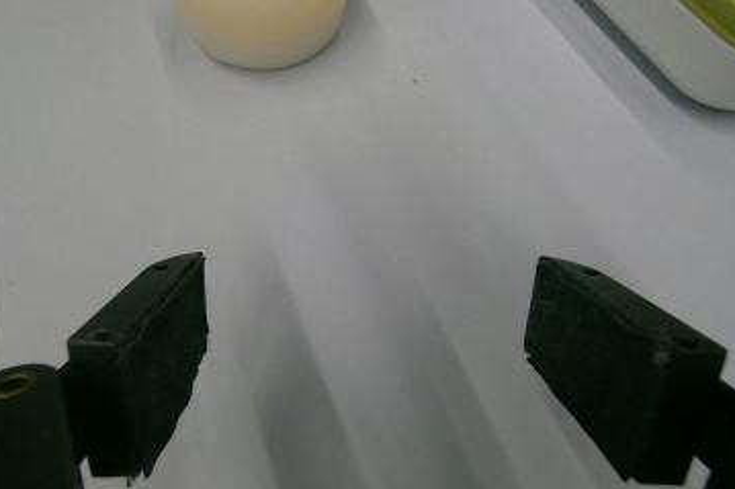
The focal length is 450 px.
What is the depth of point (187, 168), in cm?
15.5
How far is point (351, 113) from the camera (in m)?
0.163
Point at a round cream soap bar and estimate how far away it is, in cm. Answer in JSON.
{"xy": [261, 35], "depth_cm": 15.4}
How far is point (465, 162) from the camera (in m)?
0.152
